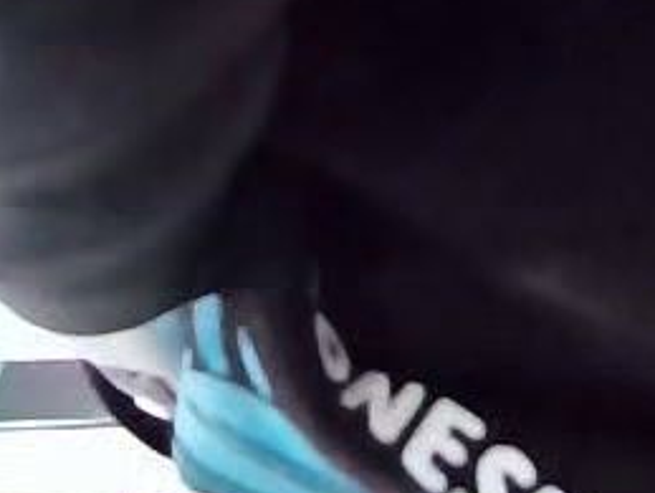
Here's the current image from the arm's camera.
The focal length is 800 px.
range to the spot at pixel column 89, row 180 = 4.1 in
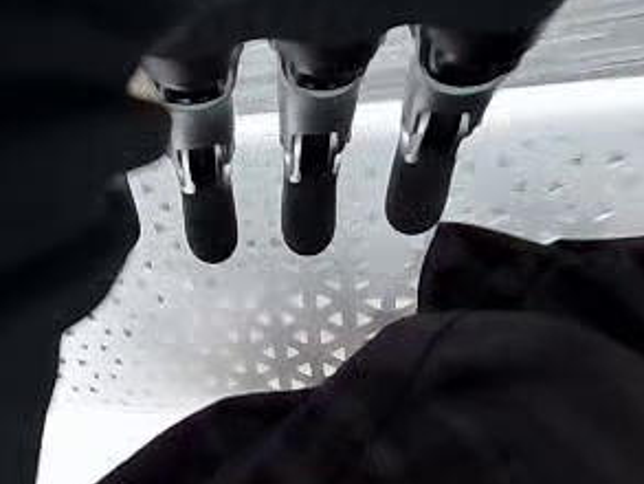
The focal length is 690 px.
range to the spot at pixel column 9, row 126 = 2.1 in
